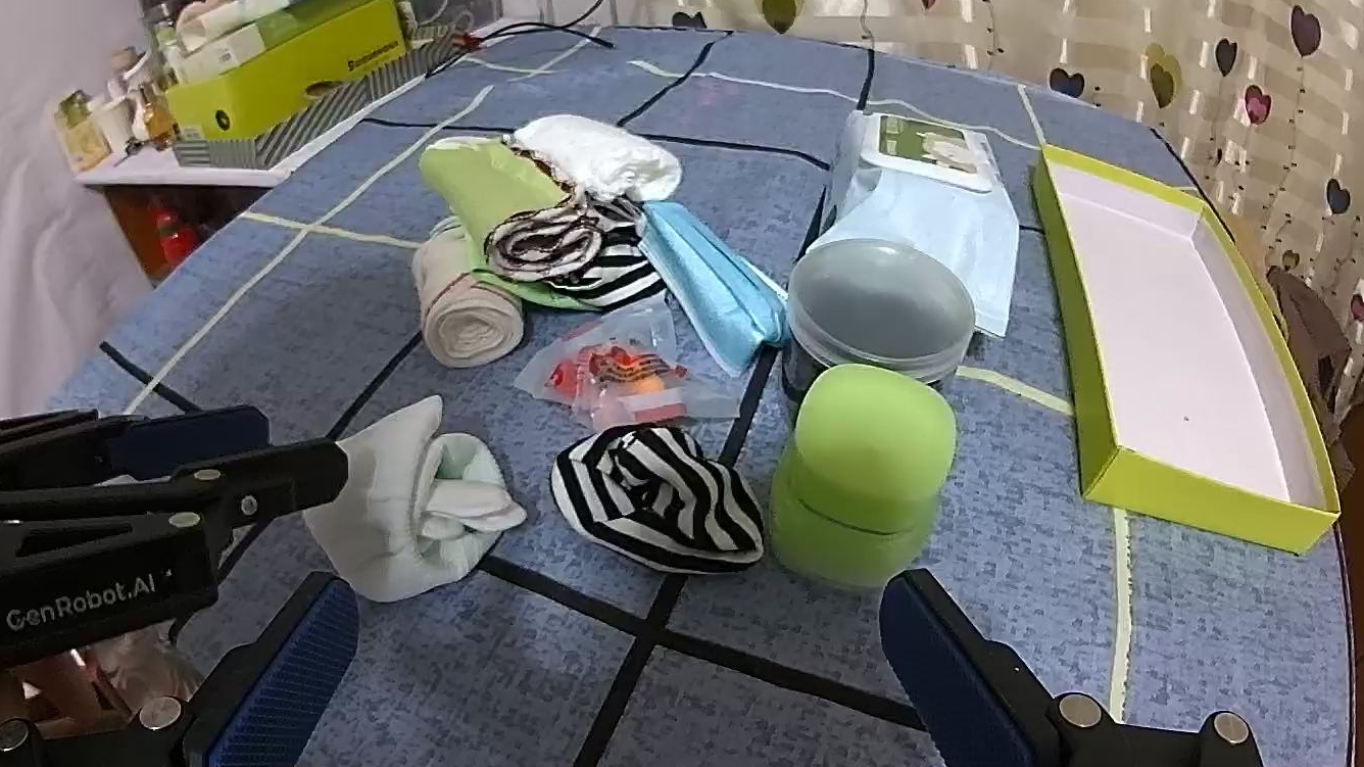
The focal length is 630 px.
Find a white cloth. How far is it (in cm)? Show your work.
Location: (422, 506)
Edge pixels: (364, 429), (452, 582)
Span in pixels = √((452 − 364)² + (582 − 429)²) = 177 px
Actual span ≈ 5.9 cm
Distance from the camera = focal length × actual span ÷ span in pixels = 630 × 5.9 ÷ 177 = 21.0 cm
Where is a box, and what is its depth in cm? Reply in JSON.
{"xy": [246, 100], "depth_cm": 51.3}
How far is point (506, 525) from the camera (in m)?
0.208
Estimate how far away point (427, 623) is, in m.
0.201
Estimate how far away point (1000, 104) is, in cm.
46.6
